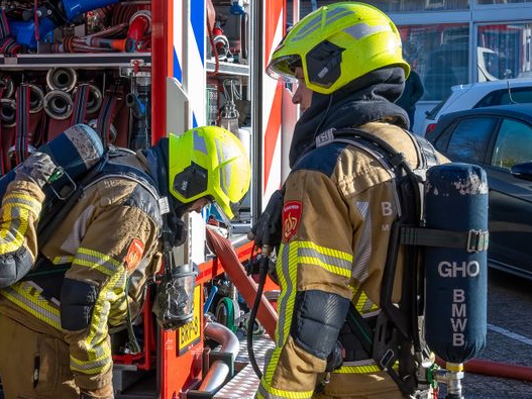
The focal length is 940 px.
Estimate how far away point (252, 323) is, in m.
2.900
